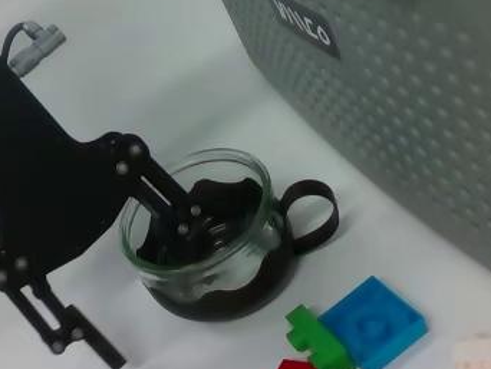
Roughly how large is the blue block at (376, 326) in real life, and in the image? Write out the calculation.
Physical span ≈ 3.1 cm
Opposite edges: (350, 293), (399, 354)
Apparent span = sqrt((399 - 350)^2 + (354 - 293)^2) = 78 px
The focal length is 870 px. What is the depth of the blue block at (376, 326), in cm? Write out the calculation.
Distance from the camera = focal length * physical span / apparent span = 870 * 3.1 / 78 = 34.6 cm
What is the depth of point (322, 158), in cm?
44.5
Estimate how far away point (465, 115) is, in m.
0.281
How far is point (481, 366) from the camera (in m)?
0.323
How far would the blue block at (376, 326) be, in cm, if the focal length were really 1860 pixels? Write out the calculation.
Distance from the camera = focal length * physical span / apparent span = 1860 * 3.1 / 78 = 73.9 cm
